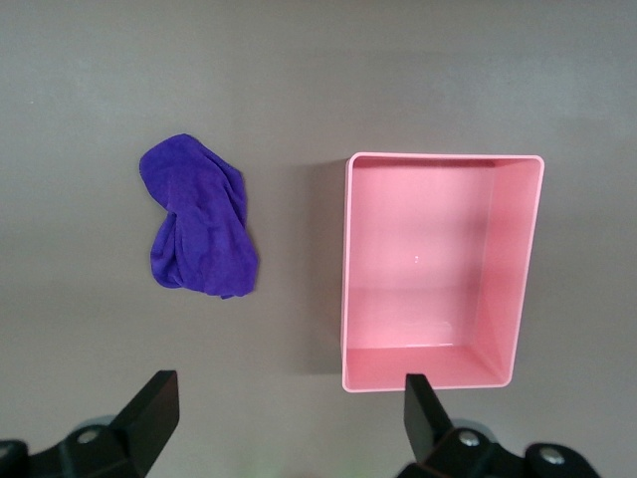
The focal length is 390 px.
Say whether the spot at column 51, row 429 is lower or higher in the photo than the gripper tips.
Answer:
lower
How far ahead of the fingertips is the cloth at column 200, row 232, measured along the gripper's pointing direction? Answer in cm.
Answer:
37.6
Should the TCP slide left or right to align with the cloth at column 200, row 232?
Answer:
left
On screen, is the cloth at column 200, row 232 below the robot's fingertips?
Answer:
no
